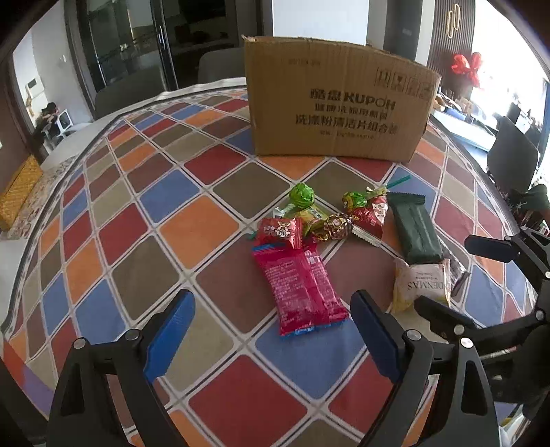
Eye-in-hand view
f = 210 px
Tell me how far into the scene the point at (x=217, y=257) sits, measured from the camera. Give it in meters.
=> about 0.184 meters
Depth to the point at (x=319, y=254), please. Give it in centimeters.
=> about 18.2 centimeters
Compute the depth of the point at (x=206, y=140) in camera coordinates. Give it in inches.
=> about 11.8 inches
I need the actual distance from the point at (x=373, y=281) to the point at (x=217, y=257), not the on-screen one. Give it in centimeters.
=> about 13.9 centimeters
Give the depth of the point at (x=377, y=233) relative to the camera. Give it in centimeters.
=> about 18.1 centimeters
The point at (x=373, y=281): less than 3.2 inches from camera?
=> no
